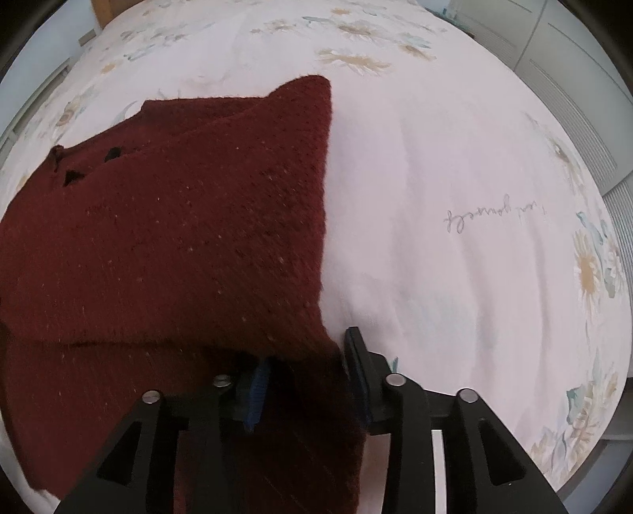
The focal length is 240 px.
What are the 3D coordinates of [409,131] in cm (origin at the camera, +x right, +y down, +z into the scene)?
(7.8, -11.2, 16.3)

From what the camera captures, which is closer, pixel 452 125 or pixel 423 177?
pixel 423 177

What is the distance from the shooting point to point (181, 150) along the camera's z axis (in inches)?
5.53

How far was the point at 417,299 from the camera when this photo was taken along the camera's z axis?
0.127 meters

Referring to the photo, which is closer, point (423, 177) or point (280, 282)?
point (280, 282)

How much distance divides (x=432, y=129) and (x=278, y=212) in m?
0.159

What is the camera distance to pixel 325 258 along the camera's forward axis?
0.132 metres

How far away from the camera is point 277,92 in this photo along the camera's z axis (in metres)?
0.134

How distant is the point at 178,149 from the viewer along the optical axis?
141 millimetres

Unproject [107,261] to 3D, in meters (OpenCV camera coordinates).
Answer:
(-0.134, -0.006, 0.118)

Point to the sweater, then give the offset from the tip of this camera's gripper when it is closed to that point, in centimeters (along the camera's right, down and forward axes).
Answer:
(178, 237), offset (-7.6, -5.4, -0.7)

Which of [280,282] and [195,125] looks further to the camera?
[195,125]

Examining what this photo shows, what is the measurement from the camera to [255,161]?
126mm

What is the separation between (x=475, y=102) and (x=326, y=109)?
217 millimetres

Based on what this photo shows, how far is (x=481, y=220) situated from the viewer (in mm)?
143

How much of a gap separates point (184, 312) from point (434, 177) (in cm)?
18.0

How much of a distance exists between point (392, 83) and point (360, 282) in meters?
0.213

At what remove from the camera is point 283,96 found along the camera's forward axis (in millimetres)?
131
